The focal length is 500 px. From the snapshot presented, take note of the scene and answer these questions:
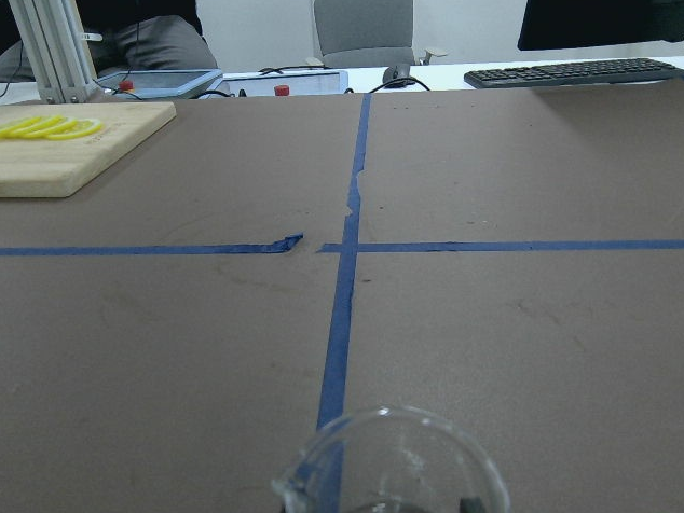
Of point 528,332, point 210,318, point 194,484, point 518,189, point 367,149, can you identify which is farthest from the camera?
point 367,149

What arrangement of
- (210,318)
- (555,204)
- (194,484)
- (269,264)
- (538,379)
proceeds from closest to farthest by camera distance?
1. (194,484)
2. (538,379)
3. (210,318)
4. (269,264)
5. (555,204)

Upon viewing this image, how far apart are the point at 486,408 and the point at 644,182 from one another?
0.279 m

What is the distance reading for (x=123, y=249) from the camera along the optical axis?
0.338 metres

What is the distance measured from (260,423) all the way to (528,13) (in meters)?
0.658

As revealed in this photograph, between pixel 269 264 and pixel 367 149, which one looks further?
pixel 367 149

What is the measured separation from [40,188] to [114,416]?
278 mm

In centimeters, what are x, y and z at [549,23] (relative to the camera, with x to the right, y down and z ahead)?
(27.9, -31.4, 66.7)

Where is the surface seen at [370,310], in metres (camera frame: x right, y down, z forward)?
(0.015, 0.029, 0.268)

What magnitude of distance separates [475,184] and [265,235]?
6.84 inches

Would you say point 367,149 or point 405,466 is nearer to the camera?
point 405,466

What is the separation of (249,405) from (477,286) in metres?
0.142

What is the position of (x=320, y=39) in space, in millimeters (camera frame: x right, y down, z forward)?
(-92, -950, 2173)

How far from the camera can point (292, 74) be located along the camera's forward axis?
3.683 feet

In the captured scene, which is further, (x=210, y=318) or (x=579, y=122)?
(x=579, y=122)

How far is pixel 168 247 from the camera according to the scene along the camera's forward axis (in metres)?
0.338

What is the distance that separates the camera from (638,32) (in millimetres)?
708

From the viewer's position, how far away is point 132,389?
0.748 ft

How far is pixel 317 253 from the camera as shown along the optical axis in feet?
1.051

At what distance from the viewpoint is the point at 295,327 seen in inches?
10.22

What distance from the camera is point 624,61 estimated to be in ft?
3.735

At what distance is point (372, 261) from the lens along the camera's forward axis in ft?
1.016

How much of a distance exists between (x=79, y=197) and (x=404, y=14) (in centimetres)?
209.2
